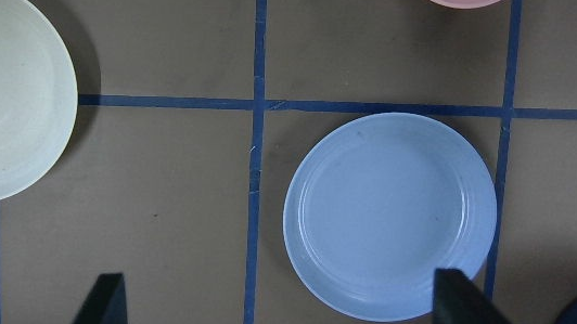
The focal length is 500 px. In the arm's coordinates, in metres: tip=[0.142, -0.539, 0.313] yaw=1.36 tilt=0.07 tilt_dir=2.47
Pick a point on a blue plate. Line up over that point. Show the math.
Blue plate: at (392, 203)
Spot straight below the gripper: (242, 146)
Error right in the image ≈ 0.144 m
Error up in the image ≈ -0.059 m
Image right, in the arm's axes = (cos(yaw), sin(yaw)) = (cos(1.36), sin(1.36)) = (0.209, 0.978)
Image up, in the arm's axes = (-sin(yaw), cos(yaw)) = (-0.978, 0.209)
Move = error right × image right + error up × image up = 0.144 × (0.209, 0.978) + (-0.059) × (-0.978, 0.209) = (0.088, 0.129) m
Target = tip + move = (0.142, -0.539) + (0.088, 0.129) = (0.230, -0.410) m
Length of the move = √(0.088² + 0.129²) = 0.156 m
Already lined up (within 0.02 m)? 0.156 ≥ 0.02, so no
